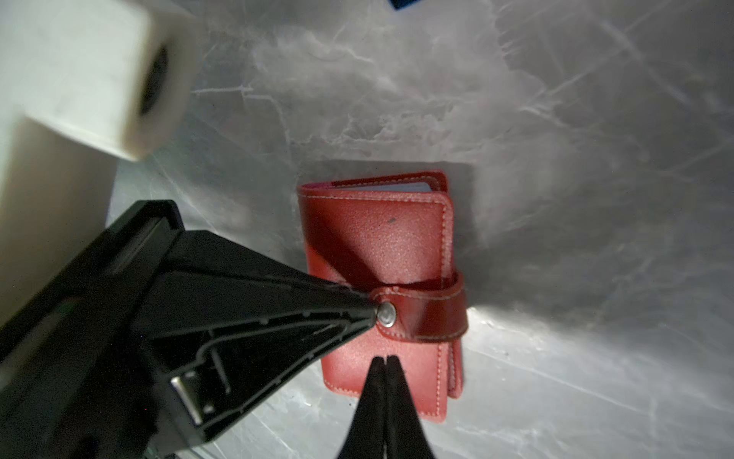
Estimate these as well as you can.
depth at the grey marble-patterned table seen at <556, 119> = 9 cm
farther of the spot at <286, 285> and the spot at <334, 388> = the spot at <334, 388>
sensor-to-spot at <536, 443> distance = 12 cm
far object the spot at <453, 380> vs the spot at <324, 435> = the spot at <324, 435>
